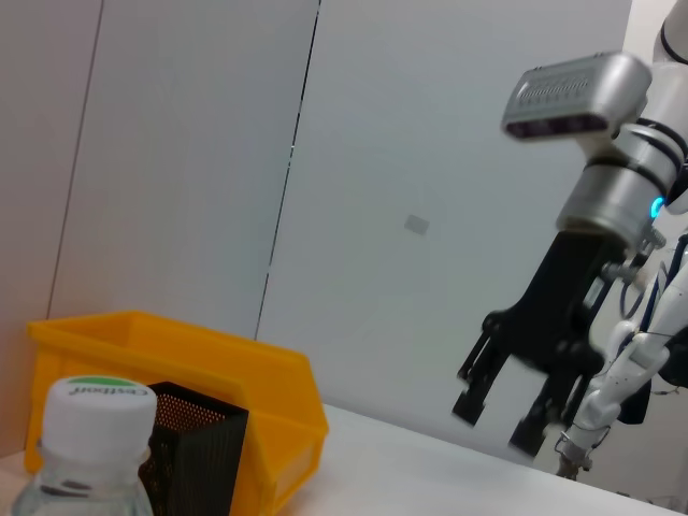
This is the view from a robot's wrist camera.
[request] Is distance camera to the pen holder at (195, 445) smaller than 30 inches? Yes or no?
[reply] Yes
[request] Depth of the surface at (339, 402) from the viewer? In inches, please.
[reply] I'd say 35.2 inches.
[request] Of the surface at (239, 277) and the bottle cap at (102, 403), which sits deeper in the scene?
[reply] The surface at (239, 277) is the more distant one.
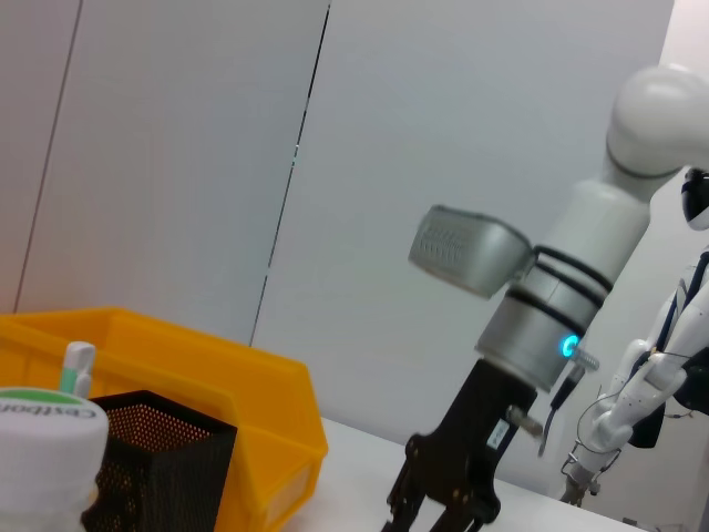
[request] Is distance camera to the surface at (368, 167) smaller than 17 inches? Yes or no?
[reply] No
[request] Depth of the surface at (448, 89) from the viewer? In inches, please.
[reply] I'd say 32.1 inches.
[request] Of the surface at (105, 194) and the surface at (399, 39), which sits deeper in the scene?
[reply] The surface at (399, 39) is the more distant one.
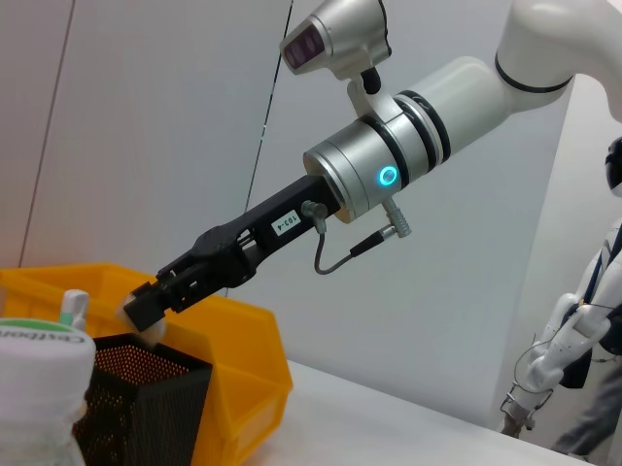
[request] Is distance camera to the small whitish eraser at (154, 332) smaller than 8.7 inches? Yes or no?
[reply] No
[request] Depth of the surface at (395, 274) from the viewer? In inches, please.
[reply] I'd say 31.9 inches.
[request] Of the surface at (235, 202) and the surface at (124, 175), which sits deeper in the scene?
[reply] The surface at (235, 202) is the more distant one.
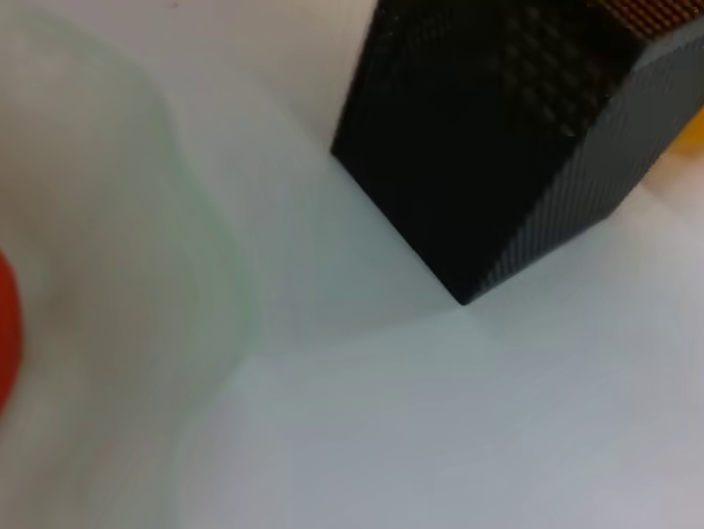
[request] Is distance camera to the pen holder at (502, 123) smaller than 4.8 inches? Yes or no?
[reply] No
[request] Depth of the surface at (216, 174) from the viewer? In inches, please.
[reply] I'd say 10.6 inches.
[request] Of the surface at (665, 155) and the surface at (541, 277), which sits deeper in the scene?
[reply] The surface at (665, 155) is the more distant one.
